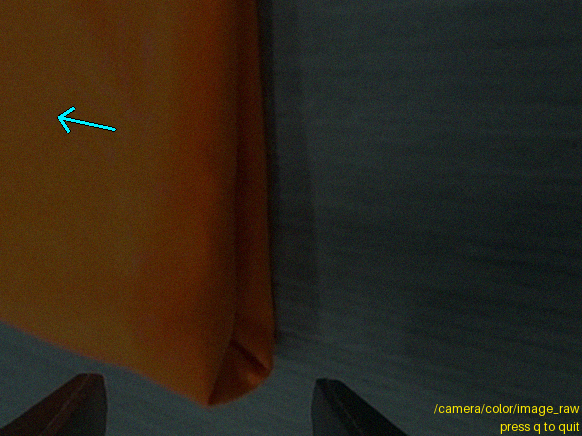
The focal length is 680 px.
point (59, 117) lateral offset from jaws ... Left by 4.0 centimetres
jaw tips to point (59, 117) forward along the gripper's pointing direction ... 7.4 centimetres
